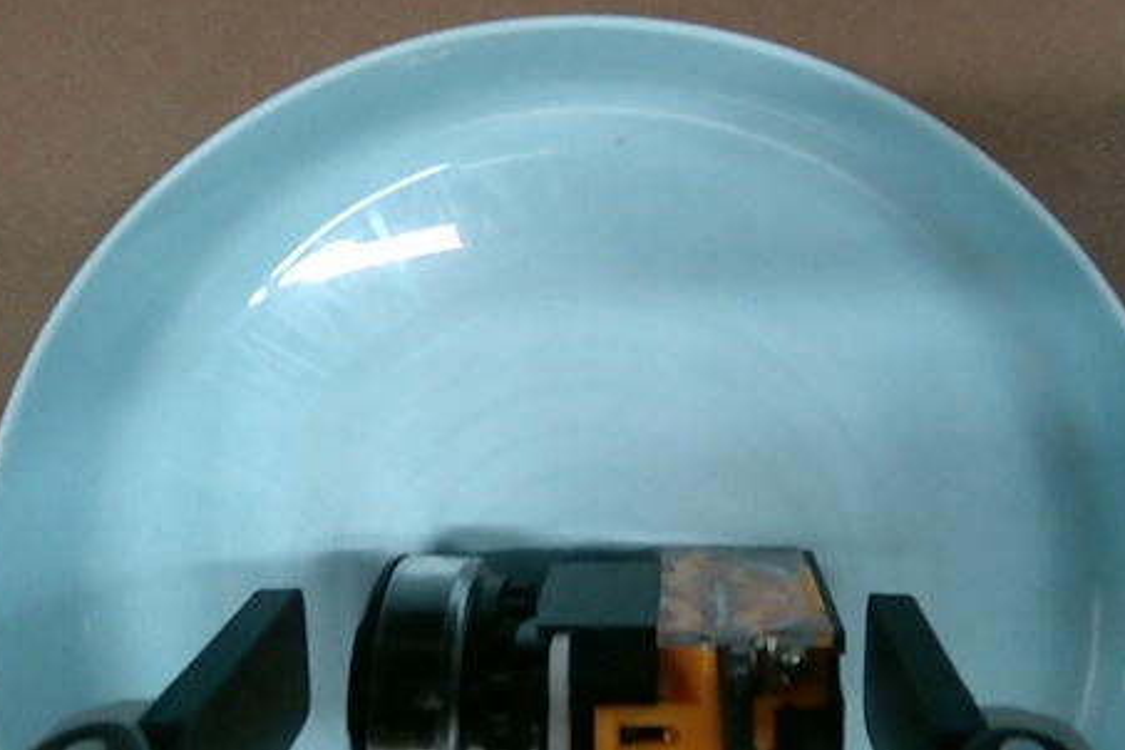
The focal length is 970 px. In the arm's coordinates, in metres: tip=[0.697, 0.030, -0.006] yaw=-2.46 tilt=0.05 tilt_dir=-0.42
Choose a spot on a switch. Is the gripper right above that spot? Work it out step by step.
Switch: pixel (614, 696)
Spot straight below the gripper: (585, 647)
Offset right in the picture ≈ 0.007 m
Offset up in the picture ≈ 0.009 m (measured in the arm's xy plane; from this camera angle, the point appears below the landing spot)
Picture right, in the arm's axes = (cos(yaw), sin(yaw)) = (cos(-2.46), sin(-2.46)) = (-0.777, -0.630)
Picture up, in the arm's axes = (-sin(yaw), cos(yaw)) = (0.630, -0.777)
Move = offset right * picture right + offset up * picture up = 0.007 * (-0.777, -0.630) + 0.009 * (0.630, -0.777) = (0.000, -0.011) m
New position = tip + move = (0.697, 0.030) + (0.000, -0.011) = (0.697, 0.019) m
Length of the move = sqrt(0.000^2 + (-0.011)^2) = 0.011 m
Lined up (within 0.02 m)? 0.011 < 0.02, so yes
